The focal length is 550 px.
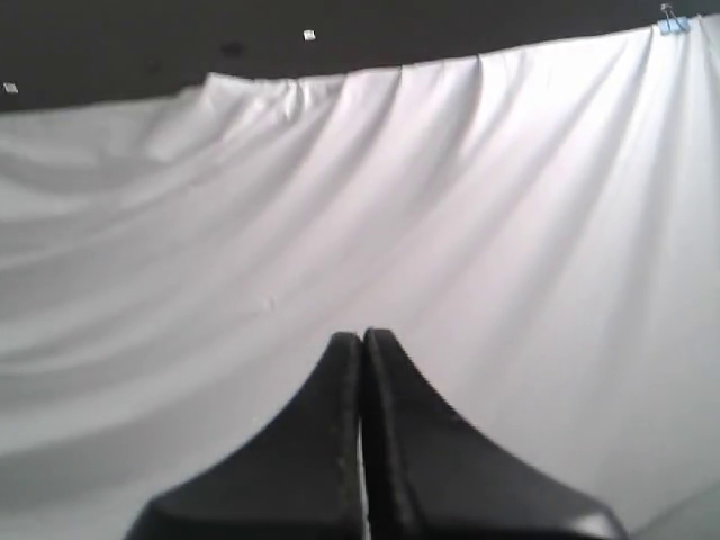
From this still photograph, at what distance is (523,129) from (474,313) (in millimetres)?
326

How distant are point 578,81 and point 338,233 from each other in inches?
19.80

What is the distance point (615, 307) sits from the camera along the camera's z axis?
34.85 inches

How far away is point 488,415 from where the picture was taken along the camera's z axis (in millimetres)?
864

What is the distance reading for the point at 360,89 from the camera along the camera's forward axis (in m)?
0.949

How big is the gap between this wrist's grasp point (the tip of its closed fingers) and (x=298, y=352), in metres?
0.771

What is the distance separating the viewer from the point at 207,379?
2.794ft

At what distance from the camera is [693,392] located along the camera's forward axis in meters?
0.842

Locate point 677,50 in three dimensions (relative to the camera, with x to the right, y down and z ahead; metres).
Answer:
(0.577, -0.352, 1.009)

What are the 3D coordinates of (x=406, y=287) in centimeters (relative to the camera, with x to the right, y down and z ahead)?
(8.0, 6.9, 89.8)

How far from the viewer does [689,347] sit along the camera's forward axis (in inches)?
33.61

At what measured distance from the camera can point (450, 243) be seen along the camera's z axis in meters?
0.909

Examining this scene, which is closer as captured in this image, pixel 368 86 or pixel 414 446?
pixel 414 446

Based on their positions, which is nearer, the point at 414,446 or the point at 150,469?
the point at 414,446

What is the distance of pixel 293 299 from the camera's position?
0.888 m

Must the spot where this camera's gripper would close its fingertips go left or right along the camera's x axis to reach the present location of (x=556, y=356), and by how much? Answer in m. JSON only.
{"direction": "right", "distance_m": 0.310}

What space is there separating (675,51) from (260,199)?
2.588 ft

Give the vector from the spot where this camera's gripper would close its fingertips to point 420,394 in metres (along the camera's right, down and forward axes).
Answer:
(0.008, -0.008, -0.032)

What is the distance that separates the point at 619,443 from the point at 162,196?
2.672 feet

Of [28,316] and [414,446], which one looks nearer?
[414,446]

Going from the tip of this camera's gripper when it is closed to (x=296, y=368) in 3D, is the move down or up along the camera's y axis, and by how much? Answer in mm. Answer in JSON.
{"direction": "down", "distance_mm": 162}

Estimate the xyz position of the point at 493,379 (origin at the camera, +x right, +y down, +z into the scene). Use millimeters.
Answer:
(213, 212, 873)

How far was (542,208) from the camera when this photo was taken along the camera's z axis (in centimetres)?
94.2

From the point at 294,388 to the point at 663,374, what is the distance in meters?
0.564

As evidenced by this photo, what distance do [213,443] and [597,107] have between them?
853mm
